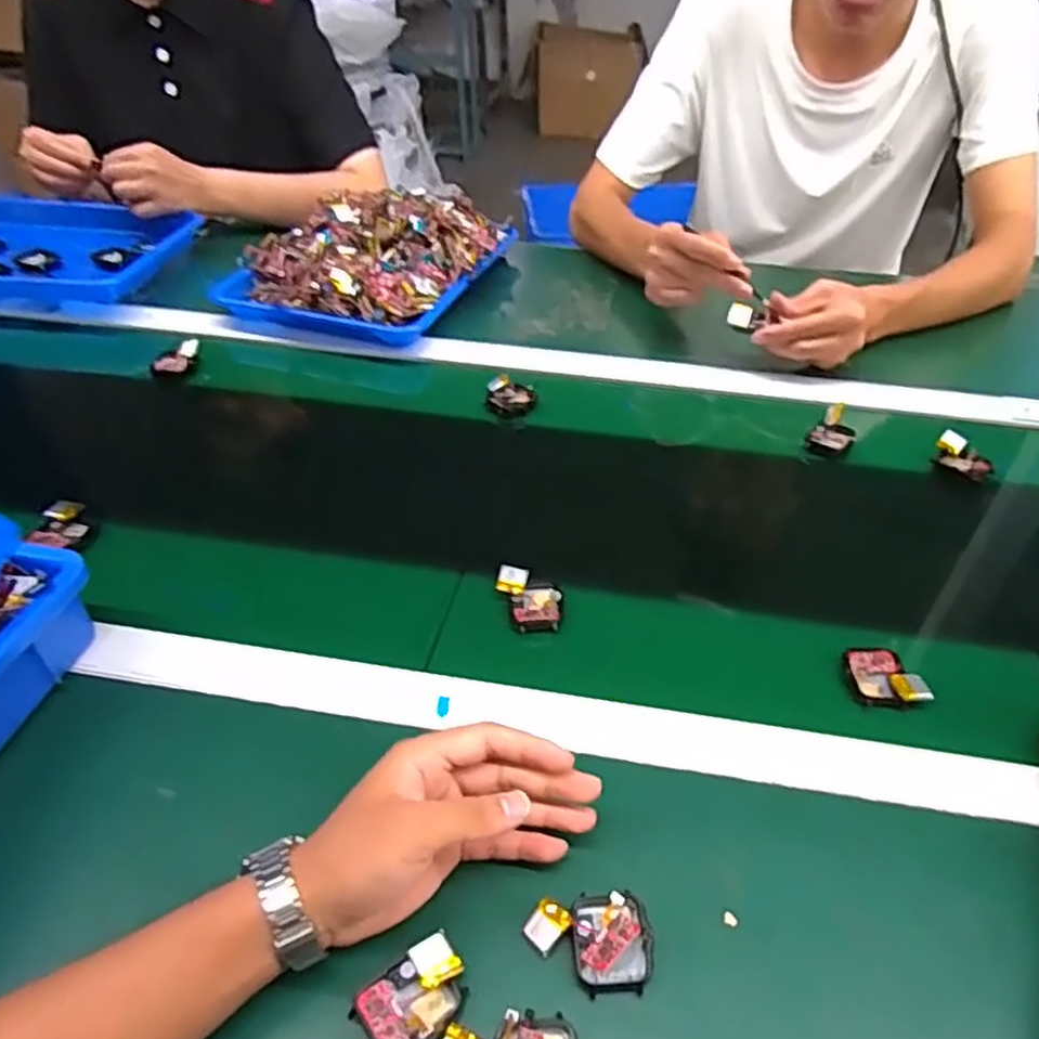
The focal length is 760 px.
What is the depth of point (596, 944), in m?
0.367
